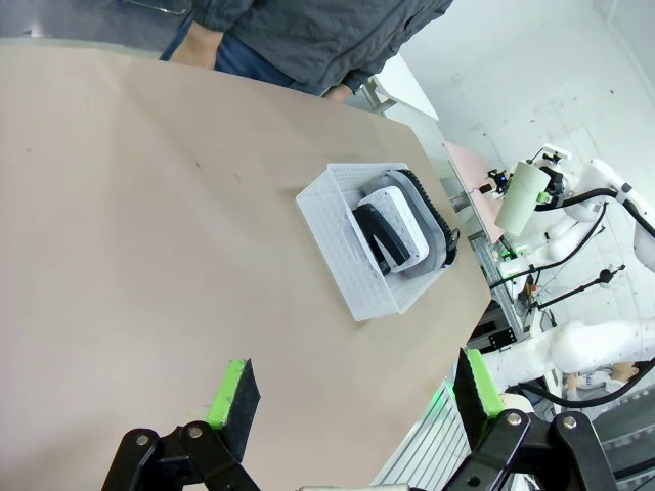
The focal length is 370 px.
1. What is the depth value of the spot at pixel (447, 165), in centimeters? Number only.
231
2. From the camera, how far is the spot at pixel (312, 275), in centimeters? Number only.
47
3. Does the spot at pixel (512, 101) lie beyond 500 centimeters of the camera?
no
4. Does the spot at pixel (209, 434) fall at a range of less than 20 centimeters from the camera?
yes
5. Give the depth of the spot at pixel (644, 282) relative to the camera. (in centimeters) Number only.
221
